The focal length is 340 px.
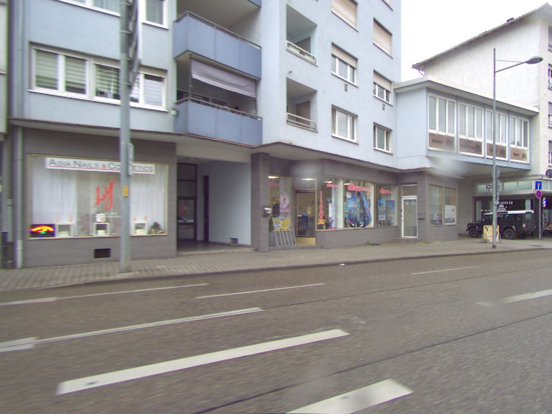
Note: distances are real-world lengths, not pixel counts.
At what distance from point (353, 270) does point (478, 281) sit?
3.05 metres

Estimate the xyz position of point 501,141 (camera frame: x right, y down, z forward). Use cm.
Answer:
(1580, -442, 2320)

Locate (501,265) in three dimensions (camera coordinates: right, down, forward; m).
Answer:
(6.72, 1.67, 9.84)

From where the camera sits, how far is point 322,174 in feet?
58.3

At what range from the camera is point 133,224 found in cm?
1178

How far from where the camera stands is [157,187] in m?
12.1

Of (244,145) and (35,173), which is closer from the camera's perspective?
(35,173)

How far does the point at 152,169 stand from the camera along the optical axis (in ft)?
39.5

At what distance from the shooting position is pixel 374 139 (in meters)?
18.9

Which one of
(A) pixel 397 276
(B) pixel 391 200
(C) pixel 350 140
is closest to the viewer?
(A) pixel 397 276

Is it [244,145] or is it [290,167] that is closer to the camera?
[244,145]

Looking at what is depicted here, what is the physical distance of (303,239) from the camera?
15415mm

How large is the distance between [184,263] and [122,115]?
14.5 ft

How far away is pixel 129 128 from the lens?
10.5 m

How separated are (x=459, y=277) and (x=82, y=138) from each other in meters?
11.2

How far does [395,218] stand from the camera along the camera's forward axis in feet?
66.5

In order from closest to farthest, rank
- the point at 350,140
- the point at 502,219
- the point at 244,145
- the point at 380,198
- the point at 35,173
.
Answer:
the point at 35,173 < the point at 244,145 < the point at 350,140 < the point at 380,198 < the point at 502,219

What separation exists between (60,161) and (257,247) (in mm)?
7157

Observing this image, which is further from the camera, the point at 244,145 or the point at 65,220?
the point at 244,145

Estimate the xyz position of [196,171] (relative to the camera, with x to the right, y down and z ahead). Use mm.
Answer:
(-3857, -1669, 16715)

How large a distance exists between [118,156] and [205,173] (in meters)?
5.85

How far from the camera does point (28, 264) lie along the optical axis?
9.87 meters

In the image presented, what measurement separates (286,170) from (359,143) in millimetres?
4566
